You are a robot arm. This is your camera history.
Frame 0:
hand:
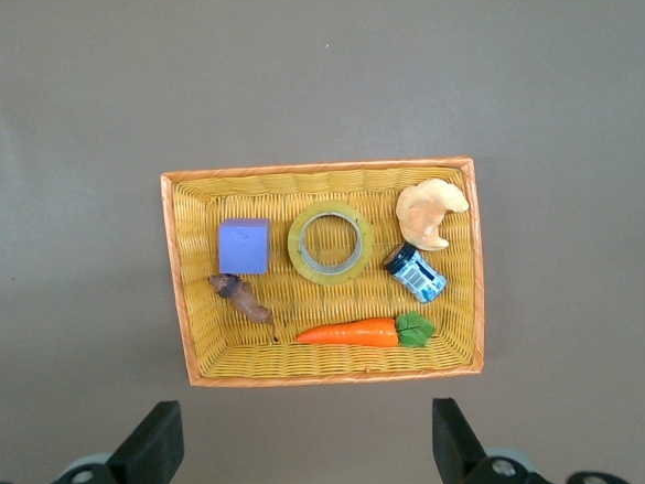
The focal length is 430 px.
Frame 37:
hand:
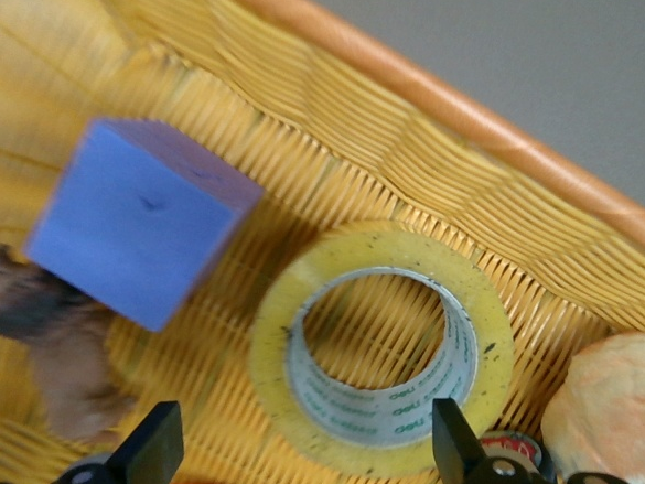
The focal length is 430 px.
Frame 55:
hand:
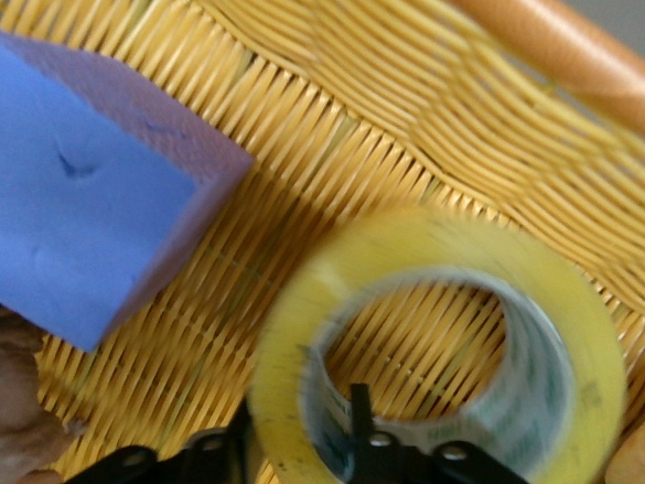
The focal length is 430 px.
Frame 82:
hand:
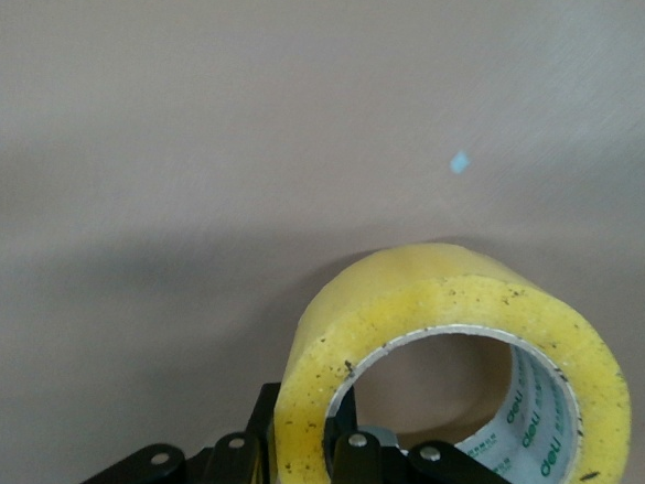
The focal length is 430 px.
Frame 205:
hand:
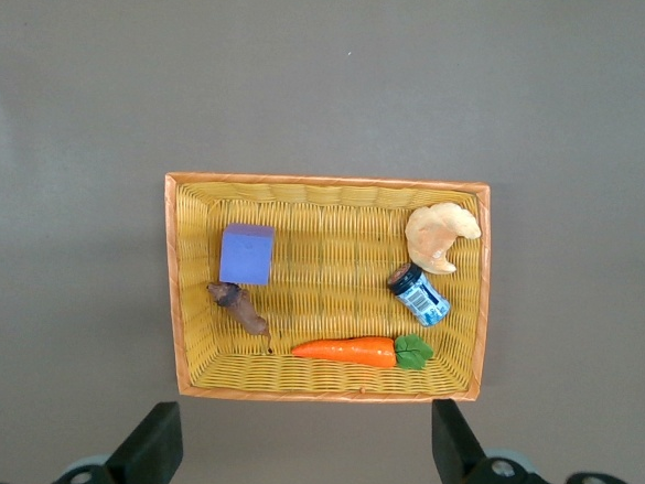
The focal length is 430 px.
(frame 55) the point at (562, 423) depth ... 12.1 centimetres
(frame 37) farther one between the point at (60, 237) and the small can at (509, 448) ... The small can at (509, 448)
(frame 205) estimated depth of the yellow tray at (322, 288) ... 59.1 centimetres
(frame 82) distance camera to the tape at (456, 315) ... 11.7 centimetres
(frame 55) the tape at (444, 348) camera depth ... 17.3 centimetres
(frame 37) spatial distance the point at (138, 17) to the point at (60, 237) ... 10.1 centimetres
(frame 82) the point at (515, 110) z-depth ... 18.5 centimetres
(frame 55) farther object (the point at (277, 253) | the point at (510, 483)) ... The point at (277, 253)
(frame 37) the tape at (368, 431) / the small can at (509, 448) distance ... 7.6 centimetres
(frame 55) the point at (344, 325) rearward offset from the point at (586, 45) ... 8.2 centimetres
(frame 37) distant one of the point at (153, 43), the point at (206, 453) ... The point at (206, 453)
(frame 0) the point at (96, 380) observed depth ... 64.0 centimetres
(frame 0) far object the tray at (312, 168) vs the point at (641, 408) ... The point at (641, 408)
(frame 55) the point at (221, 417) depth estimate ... 18.4 centimetres
